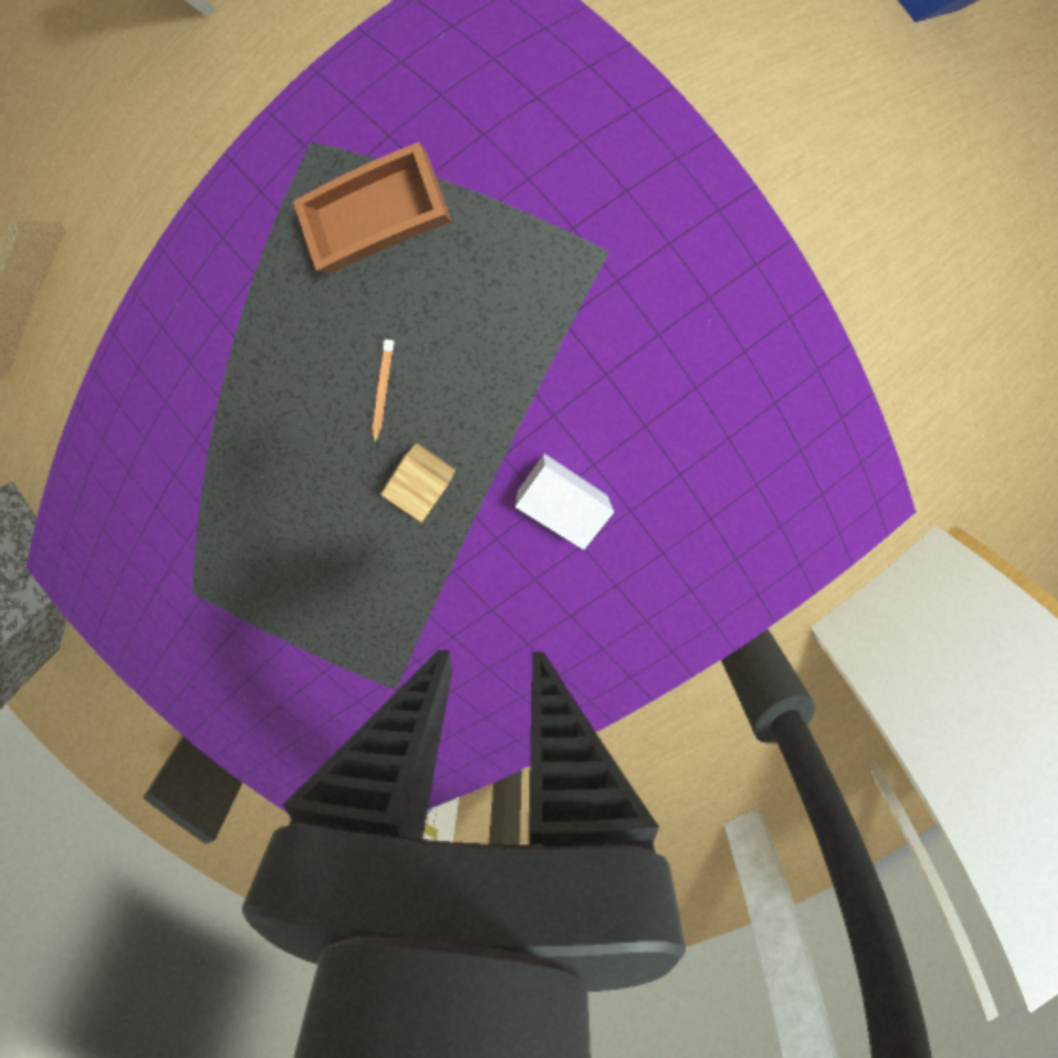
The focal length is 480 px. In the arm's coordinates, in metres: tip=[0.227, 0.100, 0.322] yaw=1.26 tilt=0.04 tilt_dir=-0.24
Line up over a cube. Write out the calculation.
Cube: pixel (418, 482)
Spot straight below the gripper: (516, 462)
Error right in the image ≈ -0.077 m
Error up in the image ≈ -0.003 m
Image right, in the arm's axes = (cos(yaw), sin(yaw)) = (cos(1.26), sin(1.26)) = (0.306, 0.952)
Image up, in the arm's axes = (-sin(yaw), cos(yaw)) = (-0.952, 0.306)
Move = error right × image right + error up × image up = -0.077 × (0.306, 0.952) + (-0.003) × (-0.952, 0.306) = (-0.021, -0.074) m
Target = tip + move = (0.227, 0.100) + (-0.021, -0.074) = (0.206, 0.026) m
Length of the move = √((-0.021)² + (-0.074)²) = 0.077 m
Lined up before moving (within 0.02 m)? 0.077 ≥ 0.02, so no
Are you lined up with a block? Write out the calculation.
Block: pixel (563, 501)
Spot straight below the gripper: (516, 462)
Error right in the image ≈ 0.040 m
Error up in the image ≈ -0.022 m
Image right, in the arm's axes = (cos(yaw), sin(yaw)) = (cos(1.26), sin(1.26)) = (0.306, 0.952)
Image up, in the arm's axes = (-sin(yaw), cos(yaw)) = (-0.952, 0.306)
Move = error right × image right + error up × image up = 0.040 × (0.306, 0.952) + (-0.022) × (-0.952, 0.306) = (0.033, 0.031) m
Target = tip + move = (0.227, 0.100) + (0.033, 0.031) = (0.260, 0.131) m
Length of the move = √(0.033² + 0.031²) = 0.045 m
Lined up (within 0.02 m)? 0.045 ≥ 0.02, so no
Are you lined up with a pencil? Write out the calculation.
Pencil: pixel (382, 388)
Spot straight below the gripper: (516, 462)
Error right in the image ≈ -0.111 m
Error up in the image ≈ 0.070 m
Image right, in the arm's axes = (cos(yaw), sin(yaw)) = (cos(1.26), sin(1.26)) = (0.306, 0.952)
Image up, in the arm's axes = (-sin(yaw), cos(yaw)) = (-0.952, 0.306)
Move = error right × image right + error up × image up = -0.111 × (0.306, 0.952) + 0.070 × (-0.952, 0.306) = (-0.101, -0.084) m
Target = tip + move = (0.227, 0.100) + (-0.101, -0.084) = (0.126, 0.016) m
Length of the move = √((-0.101)² + (-0.084)²) = 0.131 m
Lined up (within 0.02 m)? 0.131 ≥ 0.02, so no
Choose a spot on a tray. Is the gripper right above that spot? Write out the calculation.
Tray: pixel (371, 208)
Spot straight below the gripper: (516, 462)
Error right in the image ≈ -0.115 m
Error up in the image ≈ 0.225 m
Image right, in the arm's axes = (cos(yaw), sin(yaw)) = (cos(1.26), sin(1.26)) = (0.306, 0.952)
Image up, in the arm's axes = (-sin(yaw), cos(yaw)) = (-0.952, 0.306)
Move = error right × image right + error up × image up = -0.115 × (0.306, 0.952) + 0.225 × (-0.952, 0.306) = (-0.249, -0.041) m
Target = tip + move = (0.227, 0.100) + (-0.249, -0.041) = (-0.022, 0.059) m
Length of the move = √((-0.249)² + (-0.041)²) = 0.252 m
Lined up (within 0.02 m)? 0.252 ≥ 0.02, so no
